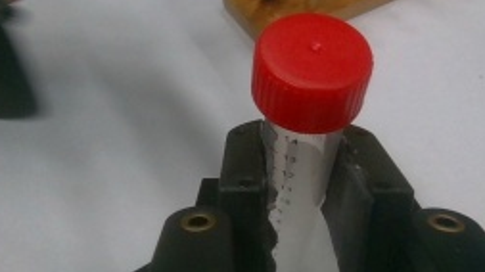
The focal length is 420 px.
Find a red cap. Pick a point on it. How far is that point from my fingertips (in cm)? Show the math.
Where the fingertips would meet: pixel (289, 159), depth ≈ 11.2 cm
Red cap: pixel (311, 50), depth ≈ 5.9 cm
Ahead = object depth − fingertip depth = 5.9 − 11.2 = -5.3 cm
Right of the fingertips ≈ -0.1 cm
Down from the fingertips ≈ -1.8 cm
Total distance = √(ahead² + right² + down²) = √((-5.3)² + (-0.1)² + (-1.8)²) = 5.6 cm
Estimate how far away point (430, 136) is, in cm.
25.2
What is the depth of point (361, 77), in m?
0.06
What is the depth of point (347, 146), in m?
0.09
